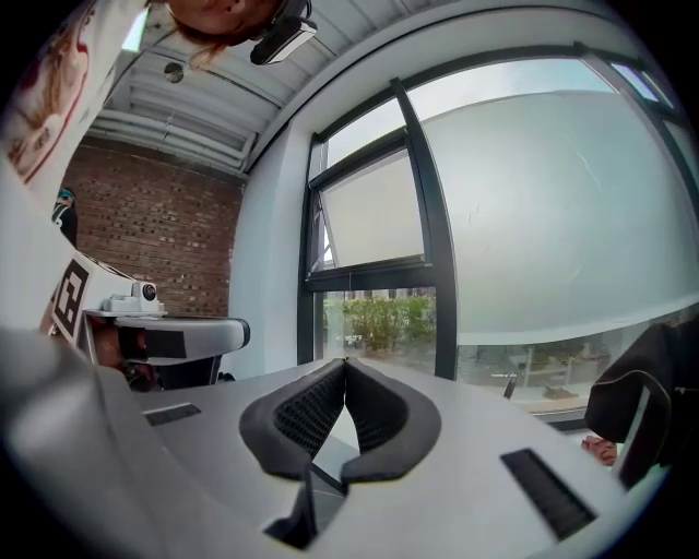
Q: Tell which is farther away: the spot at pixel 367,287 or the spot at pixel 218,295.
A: Of the two, the spot at pixel 367,287 and the spot at pixel 218,295, the farther is the spot at pixel 218,295.
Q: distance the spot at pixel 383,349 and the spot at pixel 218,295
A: The spot at pixel 383,349 and the spot at pixel 218,295 sit about 183.0 centimeters from each other.
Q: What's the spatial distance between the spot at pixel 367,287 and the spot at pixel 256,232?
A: In the real scene, the spot at pixel 367,287 and the spot at pixel 256,232 are separated by 102.7 centimeters, point to point.
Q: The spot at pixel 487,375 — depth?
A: Measured from the camera, the spot at pixel 487,375 is 49.8 centimeters away.
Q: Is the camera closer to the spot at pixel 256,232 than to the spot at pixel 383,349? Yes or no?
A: no
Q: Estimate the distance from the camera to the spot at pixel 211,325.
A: The spot at pixel 211,325 sits 9.8 centimeters from the camera.
